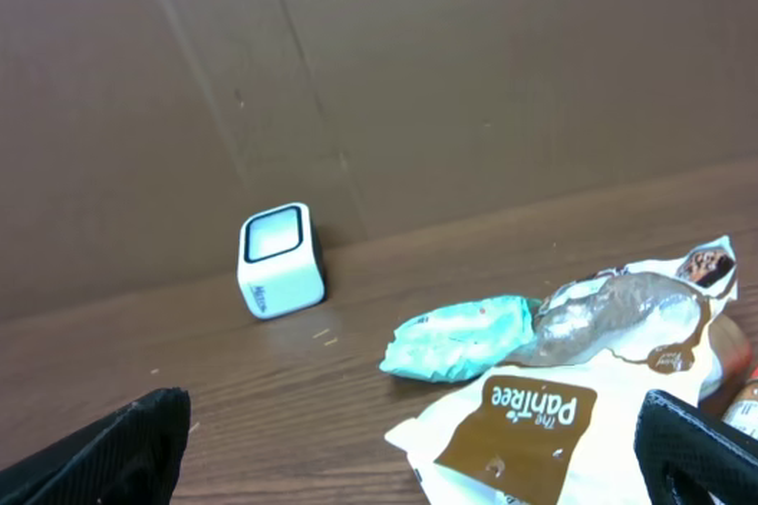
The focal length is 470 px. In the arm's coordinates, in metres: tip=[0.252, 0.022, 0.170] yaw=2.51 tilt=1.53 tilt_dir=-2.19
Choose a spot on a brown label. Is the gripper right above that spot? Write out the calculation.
Brown label: pixel (537, 418)
Going straight down, the gripper lands: below the picture
Gap right in the picture: about 0.030 m
Gap up in the picture: about 0.104 m
Picture right, in the arm's axes = (cos(yaw), sin(yaw)) = (cos(2.51), sin(2.51)) = (-0.807, 0.590)
Picture up, in the arm's axes = (-sin(yaw), cos(yaw)) = (-0.590, -0.807)
Move = gap right * picture right + gap up * picture up = 0.030 * (-0.807, 0.590) + 0.104 * (-0.590, -0.807) = (-0.086, -0.066) m
Target = tip + move = (0.252, 0.022) + (-0.086, -0.066) = (0.166, -0.044) m
Distance to move = sqrt((-0.086)^2 + (-0.066)^2) = 0.108 m
Lined up (within 0.02 m)? 0.108 >= 0.02, so no
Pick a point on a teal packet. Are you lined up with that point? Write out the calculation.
Teal packet: pixel (455, 340)
Going straight down, the gripper lands: below the picture
Gap right in the picture: about -0.012 m
Gap up in the picture: about 0.226 m
Picture right, in the arm's axes = (cos(yaw), sin(yaw)) = (cos(2.51), sin(2.51)) = (-0.807, 0.590)
Picture up, in the arm's axes = (-sin(yaw), cos(yaw)) = (-0.590, -0.807)
Move = gap right * picture right + gap up * picture up = -0.012 * (-0.807, 0.590) + 0.226 * (-0.590, -0.807) = (-0.124, -0.189) m
Target = tip + move = (0.252, 0.022) + (-0.124, -0.189) = (0.128, -0.167) m
Distance to move = sqrt((-0.124)^2 + (-0.189)^2) = 0.226 m
Lined up (within 0.02 m)? 0.226 >= 0.02, so no
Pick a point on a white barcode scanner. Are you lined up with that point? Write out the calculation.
White barcode scanner: pixel (283, 258)
Going straight down, the gripper lands: below the picture
Gap right in the picture: about -0.188 m
Gap up in the picture: about 0.388 m
Picture right, in the arm's axes = (cos(yaw), sin(yaw)) = (cos(2.51), sin(2.51)) = (-0.807, 0.590)
Picture up, in the arm's axes = (-sin(yaw), cos(yaw)) = (-0.590, -0.807)
Move = gap right * picture right + gap up * picture up = -0.188 * (-0.807, 0.590) + 0.388 * (-0.590, -0.807) = (-0.077, -0.424) m
Target = tip + move = (0.252, 0.022) + (-0.077, -0.424) = (0.175, -0.402) m
Distance to move = sqrt((-0.077)^2 + (-0.424)^2) = 0.431 m
Lined up (within 0.02 m)? 0.431 >= 0.02, so no
